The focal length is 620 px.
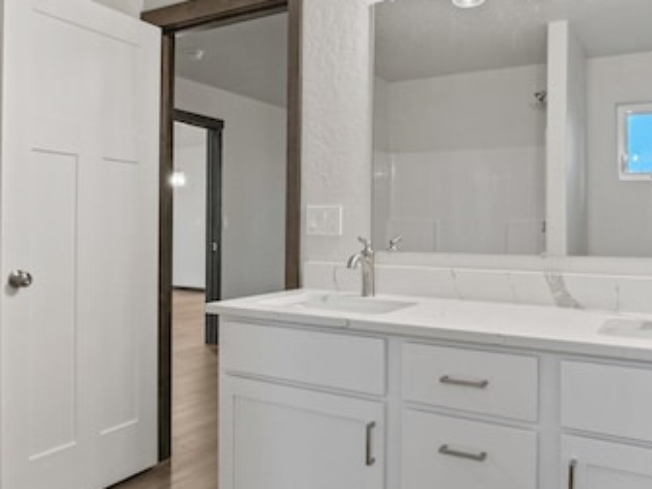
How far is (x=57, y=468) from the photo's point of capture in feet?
7.90

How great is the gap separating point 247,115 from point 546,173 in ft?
13.8

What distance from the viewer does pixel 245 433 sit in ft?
6.17

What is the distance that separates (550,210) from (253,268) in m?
4.25

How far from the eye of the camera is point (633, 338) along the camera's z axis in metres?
1.38

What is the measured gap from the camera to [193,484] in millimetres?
2727

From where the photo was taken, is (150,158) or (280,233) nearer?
(150,158)

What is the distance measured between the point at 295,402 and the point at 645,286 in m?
1.06

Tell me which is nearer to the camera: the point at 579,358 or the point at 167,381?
the point at 579,358

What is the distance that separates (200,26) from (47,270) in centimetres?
127

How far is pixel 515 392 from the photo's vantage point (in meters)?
1.45

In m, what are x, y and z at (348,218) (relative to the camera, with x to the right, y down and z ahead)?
(0.08, -0.10, 2.32)

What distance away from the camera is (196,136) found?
30.8 ft

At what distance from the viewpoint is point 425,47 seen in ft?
7.04

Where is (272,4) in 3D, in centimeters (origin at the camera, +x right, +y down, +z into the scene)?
(-22, -98, 252)

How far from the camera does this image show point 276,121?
6.08m

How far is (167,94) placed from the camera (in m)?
2.96

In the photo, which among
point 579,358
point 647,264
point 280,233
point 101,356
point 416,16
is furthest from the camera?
point 280,233

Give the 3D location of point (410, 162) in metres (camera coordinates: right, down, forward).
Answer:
(0.30, -0.29, 2.20)

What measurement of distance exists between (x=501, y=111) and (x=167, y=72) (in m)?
1.65

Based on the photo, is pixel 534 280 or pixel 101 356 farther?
pixel 101 356

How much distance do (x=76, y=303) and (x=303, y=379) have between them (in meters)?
1.19

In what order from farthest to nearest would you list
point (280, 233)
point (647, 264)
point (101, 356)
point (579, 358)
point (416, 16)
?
point (280, 233) > point (101, 356) > point (416, 16) > point (647, 264) > point (579, 358)
